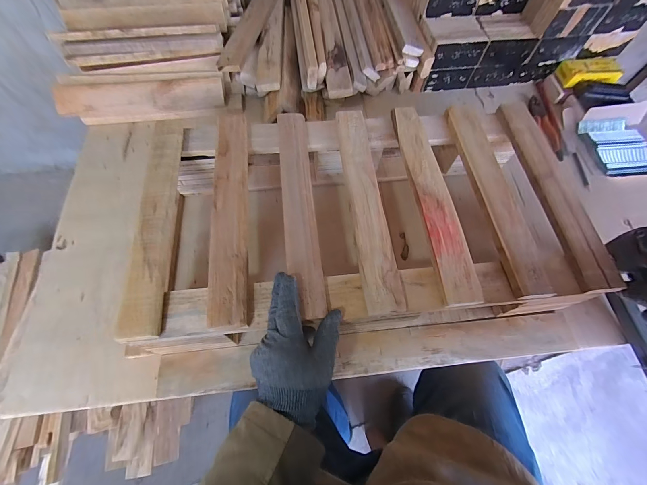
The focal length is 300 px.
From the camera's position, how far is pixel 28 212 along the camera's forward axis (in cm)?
127.6

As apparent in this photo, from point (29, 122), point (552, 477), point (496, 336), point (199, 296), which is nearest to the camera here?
point (199, 296)

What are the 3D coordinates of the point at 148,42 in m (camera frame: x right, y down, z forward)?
(-0.384, -0.437, 0.648)

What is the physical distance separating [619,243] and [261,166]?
60.1 centimetres

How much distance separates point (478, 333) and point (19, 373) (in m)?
0.707

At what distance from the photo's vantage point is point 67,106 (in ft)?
2.084

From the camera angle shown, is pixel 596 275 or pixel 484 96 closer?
pixel 596 275

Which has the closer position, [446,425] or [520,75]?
[446,425]

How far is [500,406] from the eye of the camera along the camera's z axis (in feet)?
1.767

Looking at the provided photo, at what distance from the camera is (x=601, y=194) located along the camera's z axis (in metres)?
0.619

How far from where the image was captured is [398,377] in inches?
39.84

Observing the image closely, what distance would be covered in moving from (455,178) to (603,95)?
41.0 cm

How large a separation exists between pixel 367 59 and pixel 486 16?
0.287m

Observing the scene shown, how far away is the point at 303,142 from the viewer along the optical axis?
48.7 cm

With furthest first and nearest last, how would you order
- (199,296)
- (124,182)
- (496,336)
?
(124,182)
(496,336)
(199,296)

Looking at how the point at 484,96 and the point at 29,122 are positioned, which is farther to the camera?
the point at 29,122

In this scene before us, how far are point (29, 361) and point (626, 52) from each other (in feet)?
6.285

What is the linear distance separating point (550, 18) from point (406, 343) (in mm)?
716

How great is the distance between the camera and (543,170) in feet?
1.569

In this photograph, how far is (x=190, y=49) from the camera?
0.649 m

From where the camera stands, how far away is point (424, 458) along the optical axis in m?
0.424

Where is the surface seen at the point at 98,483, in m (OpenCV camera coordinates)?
(-0.638, 0.685, 0.840)

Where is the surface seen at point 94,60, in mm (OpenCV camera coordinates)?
(-518, -409, 667)
